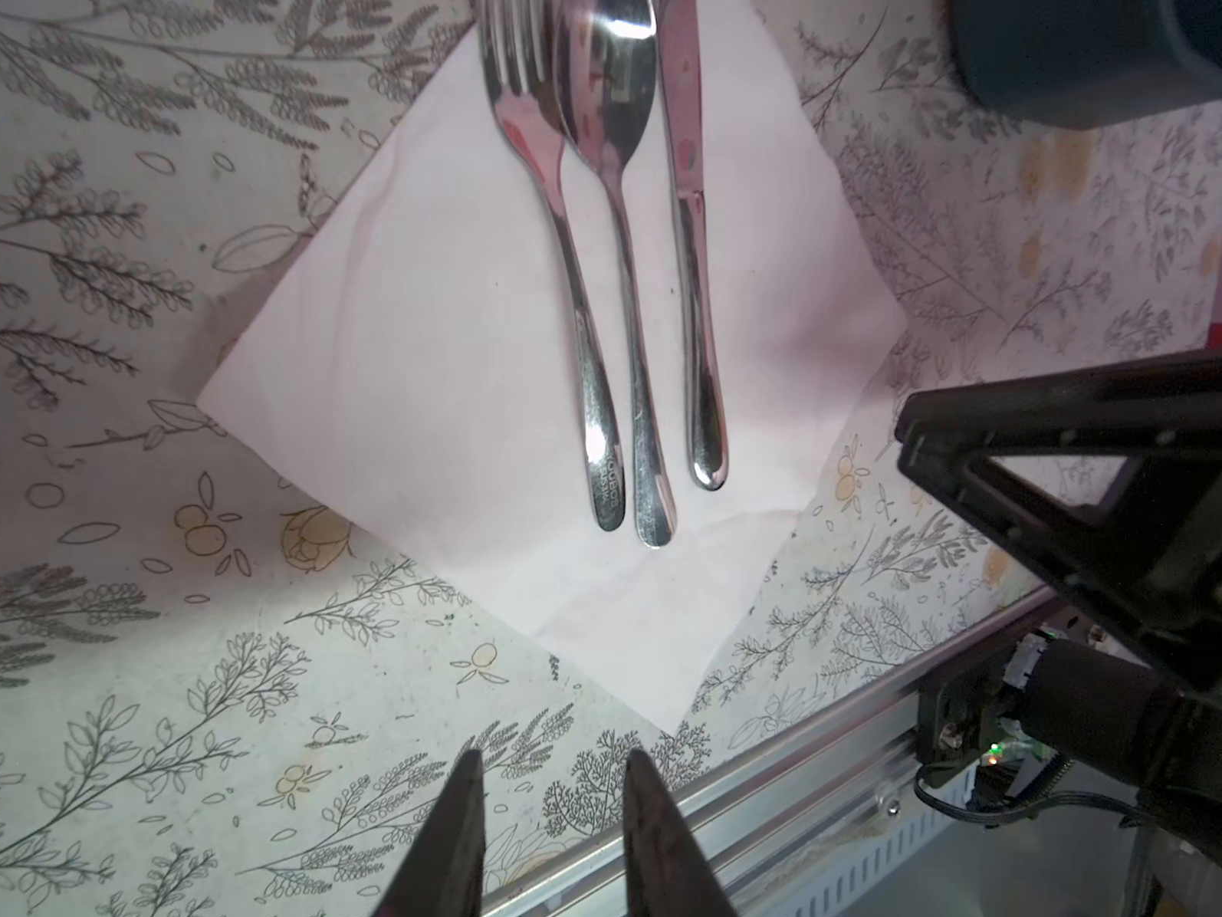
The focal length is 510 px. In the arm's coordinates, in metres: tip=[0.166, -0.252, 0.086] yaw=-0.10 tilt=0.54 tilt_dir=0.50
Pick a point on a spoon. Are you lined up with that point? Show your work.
Spoon: at (626, 239)
Spot straight below the gripper: (441, 615)
Gap right in the image ~ 0.062 m
Gap up in the image ~ 0.111 m
Image right, in the arm's axes = (cos(yaw), sin(yaw)) = (cos(-0.10), sin(-0.10)) = (0.995, -0.100)
Image up, in the arm's axes = (-sin(yaw), cos(yaw)) = (0.100, 0.995)
Move = gap right * image right + gap up * image up = 0.062 * (0.995, -0.100) + 0.111 * (0.100, 0.995) = (0.073, 0.104) m
New position = tip + move = (0.166, -0.252) + (0.073, 0.104) = (0.239, -0.148) m
Length of the move = sqrt(0.073**2 + 0.104**2) = 0.127 m
Lined up (within 0.02 m)? 0.127 >= 0.02, so no
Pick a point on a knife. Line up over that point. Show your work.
Knife: at (690, 239)
Spot straight below the gripper: (441, 615)
Gap right in the image ~ 0.088 m
Gap up in the image ~ 0.113 m
Image right, in the arm's axes = (cos(yaw), sin(yaw)) = (cos(-0.10), sin(-0.10)) = (0.995, -0.100)
Image up, in the arm's axes = (-sin(yaw), cos(yaw)) = (0.100, 0.995)
Move = gap right * image right + gap up * image up = 0.088 * (0.995, -0.100) + 0.113 * (0.100, 0.995) = (0.099, 0.104) m
New position = tip + move = (0.166, -0.252) + (0.099, 0.104) = (0.265, -0.148) m
Length of the move = sqrt(0.099**2 + 0.104**2) = 0.144 m
Lined up before moving (within 0.02 m)? 0.144 >= 0.02, so no
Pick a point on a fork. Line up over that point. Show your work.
Fork: at (563, 239)
Spot straight below the gripper: (441, 615)
Gap right in the image ~ 0.039 m
Gap up in the image ~ 0.108 m
Image right, in the arm's axes = (cos(yaw), sin(yaw)) = (cos(-0.10), sin(-0.10)) = (0.995, -0.100)
Image up, in the arm's axes = (-sin(yaw), cos(yaw)) = (0.100, 0.995)
Move = gap right * image right + gap up * image up = 0.039 * (0.995, -0.100) + 0.108 * (0.100, 0.995) = (0.050, 0.104) m
New position = tip + move = (0.166, -0.252) + (0.050, 0.104) = (0.216, -0.148) m
Length of the move = sqrt(0.050**2 + 0.104**2) = 0.115 m
Lined up before moving (within 0.02 m)? 0.115 >= 0.02, so no
